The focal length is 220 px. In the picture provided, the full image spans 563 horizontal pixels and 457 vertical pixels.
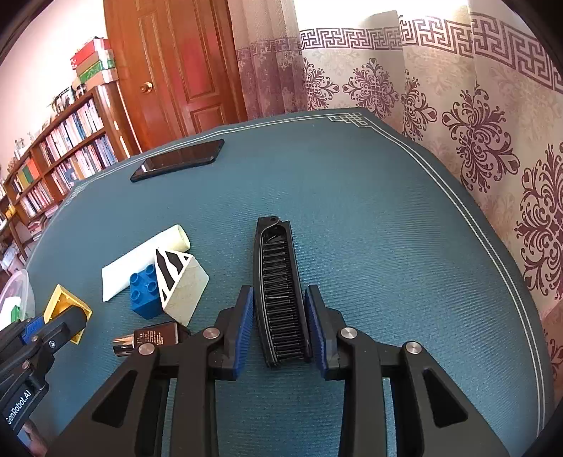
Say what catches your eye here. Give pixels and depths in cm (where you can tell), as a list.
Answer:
- black comb [275, 254]: 13.8 cm
- yellow brick [64, 307]

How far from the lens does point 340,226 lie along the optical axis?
171mm

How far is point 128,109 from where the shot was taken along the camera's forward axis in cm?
94.0

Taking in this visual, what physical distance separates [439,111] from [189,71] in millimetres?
1217

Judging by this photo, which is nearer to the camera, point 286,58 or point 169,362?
point 169,362

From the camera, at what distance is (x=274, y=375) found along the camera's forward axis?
0.326 ft

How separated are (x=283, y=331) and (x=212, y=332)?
48mm

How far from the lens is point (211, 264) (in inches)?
6.34

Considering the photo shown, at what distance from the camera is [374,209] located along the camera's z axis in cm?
18.0

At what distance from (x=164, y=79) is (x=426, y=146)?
1.284 m

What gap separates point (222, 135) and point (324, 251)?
0.316 metres

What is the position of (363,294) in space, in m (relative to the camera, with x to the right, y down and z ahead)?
(0.052, 0.042, 0.127)

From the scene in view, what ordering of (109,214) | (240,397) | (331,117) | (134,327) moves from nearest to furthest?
(240,397) → (134,327) → (109,214) → (331,117)

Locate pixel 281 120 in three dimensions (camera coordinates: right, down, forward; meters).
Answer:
(0.001, -0.208, 0.385)

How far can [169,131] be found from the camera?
43.07 inches

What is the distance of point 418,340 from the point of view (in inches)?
3.86

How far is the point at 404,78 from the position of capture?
0.259 metres

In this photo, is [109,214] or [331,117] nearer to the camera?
[109,214]
